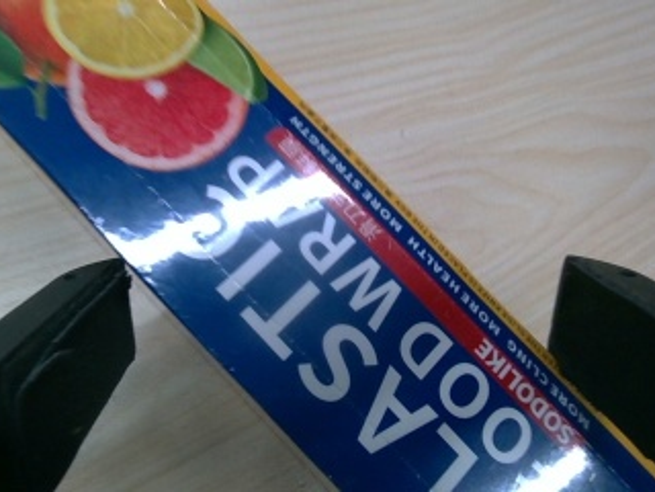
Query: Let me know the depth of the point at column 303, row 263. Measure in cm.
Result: 8.2 cm.
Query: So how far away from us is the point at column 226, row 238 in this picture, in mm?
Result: It's roughly 79 mm from the lens.
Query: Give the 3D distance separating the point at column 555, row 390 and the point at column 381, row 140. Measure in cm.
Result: The distance is about 10.2 cm.
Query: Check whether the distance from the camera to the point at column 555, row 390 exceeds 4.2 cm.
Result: Yes
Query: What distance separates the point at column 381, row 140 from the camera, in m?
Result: It's about 0.161 m away.
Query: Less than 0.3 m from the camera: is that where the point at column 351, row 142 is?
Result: Yes
